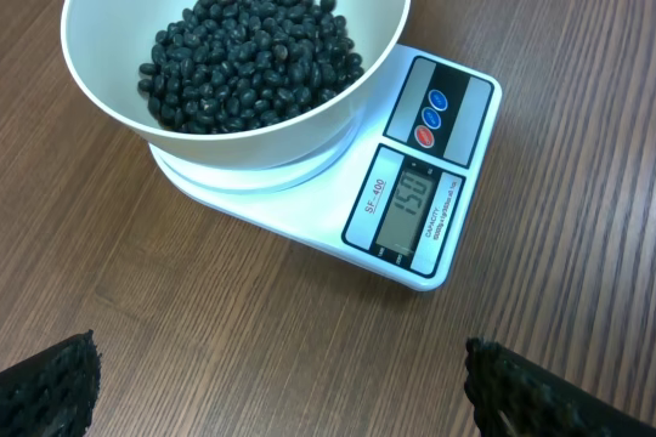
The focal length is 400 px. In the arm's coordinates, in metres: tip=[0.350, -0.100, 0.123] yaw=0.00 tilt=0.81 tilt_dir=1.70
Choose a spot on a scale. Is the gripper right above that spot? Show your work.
Scale: pixel (367, 200)
Spot straight below the gripper: (319, 361)
Error right in the picture ≈ 0.030 m
Error up in the picture ≈ 0.089 m
Picture right, in the arm's axes = (cos(yaw), sin(yaw)) = (cos(0.00), sin(0.00)) = (1.000, 0.000)
Picture up, in the arm's axes = (-sin(yaw), cos(yaw)) = (0.000, 1.000)
Move = error right × picture right + error up × picture up = 0.030 × (1.000, 0.000) + 0.089 × (0.000, 1.000) = (0.030, 0.089) m
New position = tip + move = (0.350, -0.100) + (0.030, 0.089) = (0.380, -0.011) m
Length of the move = √(0.030² + 0.089²) = 0.094 m
Lined up (within 0.02 m)? 0.094 ≥ 0.02, so no
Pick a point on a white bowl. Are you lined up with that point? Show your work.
White bowl: pixel (111, 28)
Spot straight below the gripper: (319, 361)
Error right in the picture ≈ -0.108 m
Error up in the picture ≈ 0.171 m
Picture right, in the arm's axes = (cos(yaw), sin(yaw)) = (cos(0.00), sin(0.00)) = (1.000, 0.000)
Picture up, in the arm's axes = (-sin(yaw), cos(yaw)) = (0.000, 1.000)
Move = error right × picture right + error up × picture up = -0.108 × (1.000, 0.000) + 0.171 × (0.000, 1.000) = (-0.108, 0.171) m
New position = tip + move = (0.350, -0.100) + (-0.108, 0.171) = (0.242, 0.071) m
Length of the move = √((-0.108)² + 0.171²) = 0.202 m
Lined up (within 0.02 m)? 0.202 ≥ 0.02, so no
